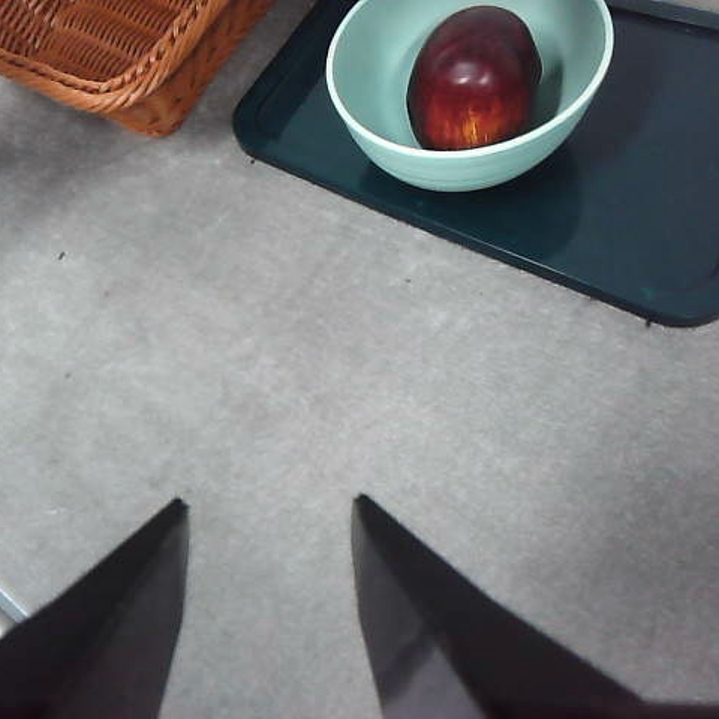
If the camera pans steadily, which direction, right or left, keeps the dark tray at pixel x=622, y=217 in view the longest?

right

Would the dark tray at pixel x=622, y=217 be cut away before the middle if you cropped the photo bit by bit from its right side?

yes

